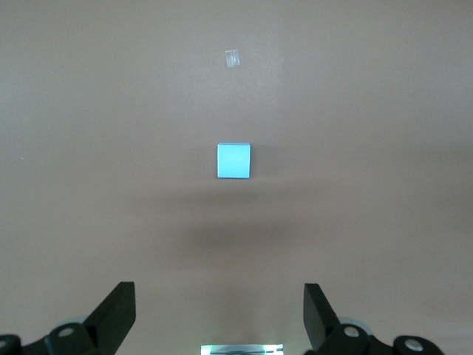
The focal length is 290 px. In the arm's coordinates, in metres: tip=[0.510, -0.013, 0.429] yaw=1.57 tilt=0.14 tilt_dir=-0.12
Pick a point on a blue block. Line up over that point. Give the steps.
Blue block: pixel (233, 155)
Spot straight below the gripper: (236, 168)
Offset right in the image ≈ -0.003 m
Offset up in the image ≈ 0.023 m
Image right, in the arm's axes = (cos(yaw), sin(yaw)) = (cos(1.57), sin(1.57)) = (0.001, 1.000)
Image up, in the arm's axes = (-sin(yaw), cos(yaw)) = (-1.000, 0.001)
Move = offset right · image right + offset up · image up = -0.003 · (0.001, 1.000) + 0.023 · (-1.000, 0.001) = (-0.023, -0.003) m
Goal = tip + move = (0.510, -0.013) + (-0.023, -0.003) = (0.487, -0.016) m
Length of the move = √((-0.023)² + (-0.003)²) = 0.023 m
Already lined up (within 0.02 m)? 0.023 ≥ 0.02, so no
